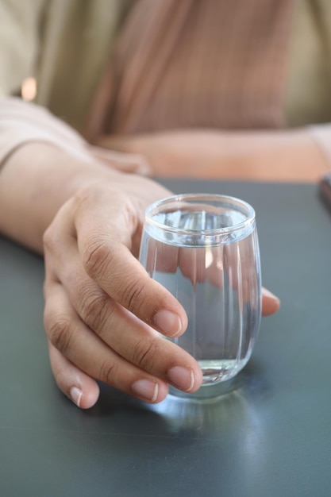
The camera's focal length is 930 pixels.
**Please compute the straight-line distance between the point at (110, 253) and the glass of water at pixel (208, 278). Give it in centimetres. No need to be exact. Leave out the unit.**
5

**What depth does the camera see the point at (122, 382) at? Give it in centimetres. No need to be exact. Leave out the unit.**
45

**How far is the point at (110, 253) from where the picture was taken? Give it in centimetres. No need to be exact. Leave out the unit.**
46

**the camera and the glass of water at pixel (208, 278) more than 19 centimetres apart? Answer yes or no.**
yes

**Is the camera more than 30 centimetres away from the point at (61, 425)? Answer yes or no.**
yes

